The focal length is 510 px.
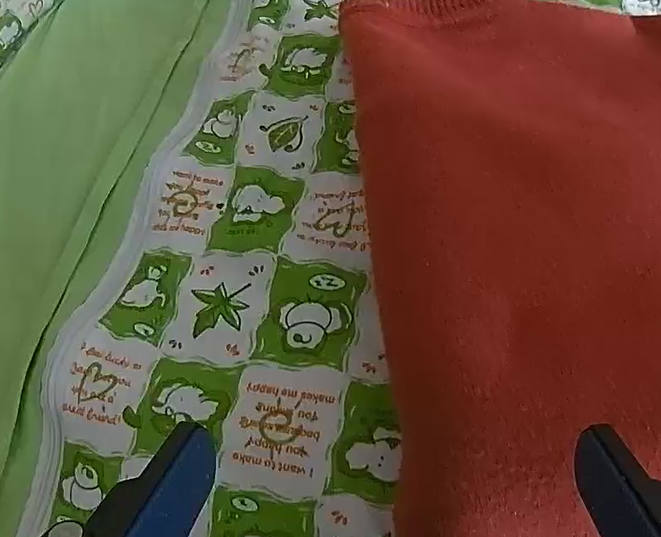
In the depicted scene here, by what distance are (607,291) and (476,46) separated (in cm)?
13.9

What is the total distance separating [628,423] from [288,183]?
17.8 centimetres

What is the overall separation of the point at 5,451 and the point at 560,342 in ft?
0.80

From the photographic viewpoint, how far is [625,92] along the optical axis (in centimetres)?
19.1

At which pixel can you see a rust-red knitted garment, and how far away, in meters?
[613, 262], 0.155 meters

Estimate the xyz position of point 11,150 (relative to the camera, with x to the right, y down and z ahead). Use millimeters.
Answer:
(-220, -81, 296)

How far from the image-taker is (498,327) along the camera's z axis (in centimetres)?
15.4

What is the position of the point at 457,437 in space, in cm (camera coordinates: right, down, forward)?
(3.7, 5.0, 14.3)

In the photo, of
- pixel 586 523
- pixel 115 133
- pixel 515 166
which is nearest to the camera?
pixel 586 523

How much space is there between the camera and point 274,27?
0.942 feet

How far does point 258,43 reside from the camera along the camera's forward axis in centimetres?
28.5

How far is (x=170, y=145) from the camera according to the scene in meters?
0.27

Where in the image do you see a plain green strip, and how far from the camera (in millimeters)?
(14, 228), 263 millimeters

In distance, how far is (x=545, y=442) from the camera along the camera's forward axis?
0.14m

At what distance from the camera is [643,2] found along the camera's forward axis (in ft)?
0.77

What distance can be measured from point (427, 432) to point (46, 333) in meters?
0.18

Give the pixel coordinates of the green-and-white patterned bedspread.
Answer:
(255, 262)

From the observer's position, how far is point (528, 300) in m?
0.16

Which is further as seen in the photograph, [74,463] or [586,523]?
[74,463]

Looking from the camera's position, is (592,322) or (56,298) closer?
(592,322)
